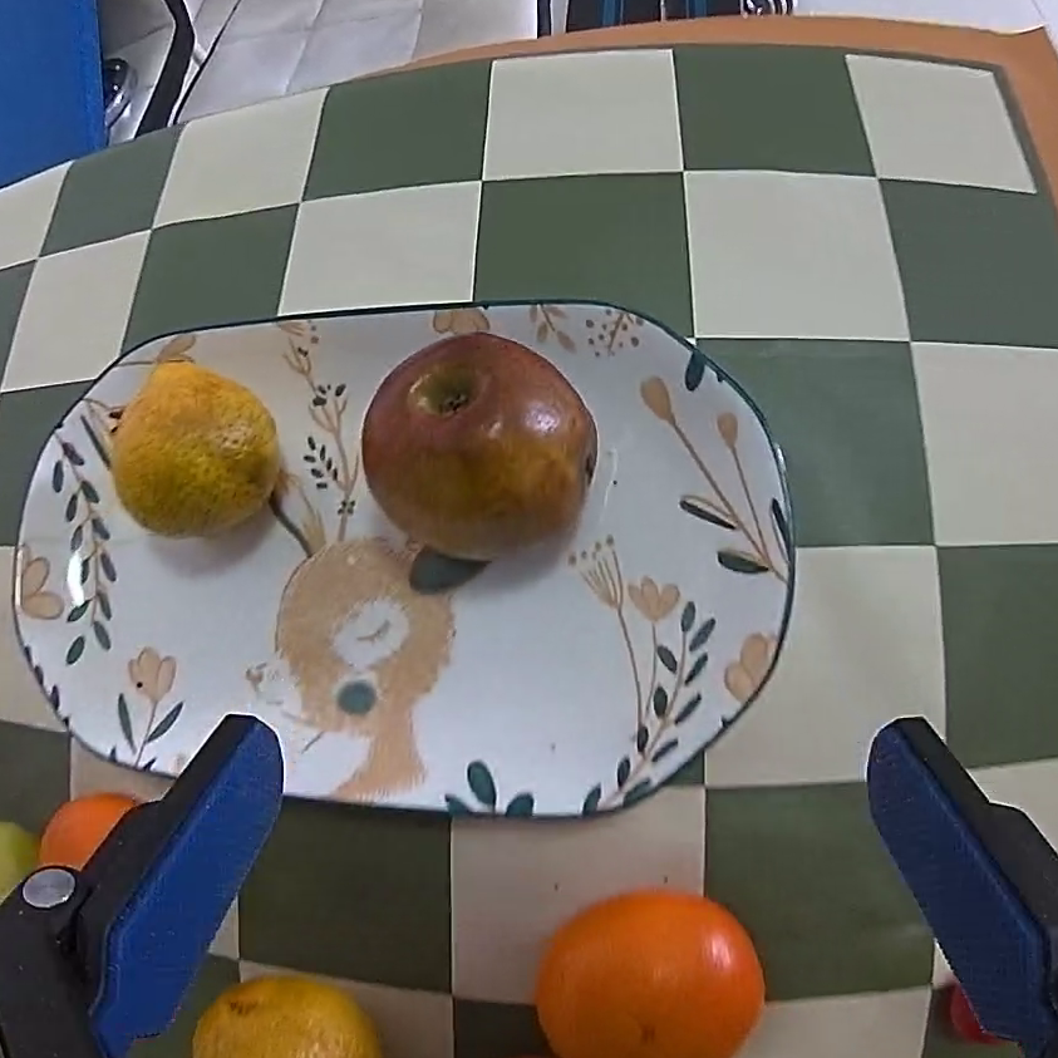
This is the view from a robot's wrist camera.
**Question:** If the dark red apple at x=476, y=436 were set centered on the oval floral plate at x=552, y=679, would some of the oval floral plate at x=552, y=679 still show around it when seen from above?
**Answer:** yes

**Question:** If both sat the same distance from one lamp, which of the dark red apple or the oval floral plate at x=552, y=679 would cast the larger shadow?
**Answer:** the oval floral plate

